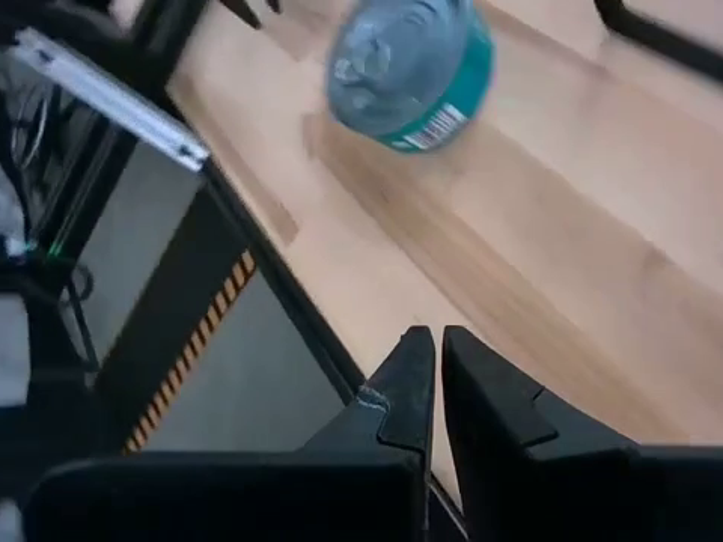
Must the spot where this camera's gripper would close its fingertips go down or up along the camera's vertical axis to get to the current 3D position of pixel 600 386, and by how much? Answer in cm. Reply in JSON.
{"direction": "down", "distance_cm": 2.8}

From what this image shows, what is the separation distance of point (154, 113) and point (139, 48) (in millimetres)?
90

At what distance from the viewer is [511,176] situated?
22.4 centimetres

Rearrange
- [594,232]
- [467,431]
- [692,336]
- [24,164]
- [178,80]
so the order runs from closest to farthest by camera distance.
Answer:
[467,431]
[692,336]
[594,232]
[178,80]
[24,164]

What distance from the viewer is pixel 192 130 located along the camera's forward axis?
1.344ft

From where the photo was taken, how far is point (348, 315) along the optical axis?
0.277 meters

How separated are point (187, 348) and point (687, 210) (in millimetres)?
1738

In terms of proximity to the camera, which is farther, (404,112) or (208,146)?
(208,146)

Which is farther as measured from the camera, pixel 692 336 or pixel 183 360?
pixel 183 360

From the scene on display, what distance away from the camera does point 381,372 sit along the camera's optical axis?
0.080m

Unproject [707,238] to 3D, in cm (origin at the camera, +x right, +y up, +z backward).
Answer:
(12.7, 1.2, -17.0)

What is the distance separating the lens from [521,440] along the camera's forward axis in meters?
0.060

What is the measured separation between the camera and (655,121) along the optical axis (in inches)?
7.33

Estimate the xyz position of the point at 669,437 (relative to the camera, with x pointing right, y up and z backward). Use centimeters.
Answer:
(11.2, -6.1, -17.0)

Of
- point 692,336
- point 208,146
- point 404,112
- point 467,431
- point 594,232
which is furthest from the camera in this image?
point 208,146

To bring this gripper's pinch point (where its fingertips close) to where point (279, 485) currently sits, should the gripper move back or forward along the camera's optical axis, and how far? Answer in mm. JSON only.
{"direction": "back", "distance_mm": 74}

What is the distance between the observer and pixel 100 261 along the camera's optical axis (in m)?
0.494

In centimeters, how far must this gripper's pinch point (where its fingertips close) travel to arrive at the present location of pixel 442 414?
12.9

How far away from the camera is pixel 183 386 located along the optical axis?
65.68 inches

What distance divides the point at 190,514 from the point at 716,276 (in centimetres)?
19.2

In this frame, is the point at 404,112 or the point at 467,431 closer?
the point at 467,431

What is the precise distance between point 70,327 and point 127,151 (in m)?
2.200

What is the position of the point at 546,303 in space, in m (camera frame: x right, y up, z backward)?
(0.080, -0.014, -0.206)

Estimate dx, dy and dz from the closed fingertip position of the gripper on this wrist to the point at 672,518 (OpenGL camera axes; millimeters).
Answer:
(4, 0, 74)

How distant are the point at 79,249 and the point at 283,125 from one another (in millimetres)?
300

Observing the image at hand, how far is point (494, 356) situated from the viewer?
0.287 feet

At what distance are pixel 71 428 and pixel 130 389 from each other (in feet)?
1.071
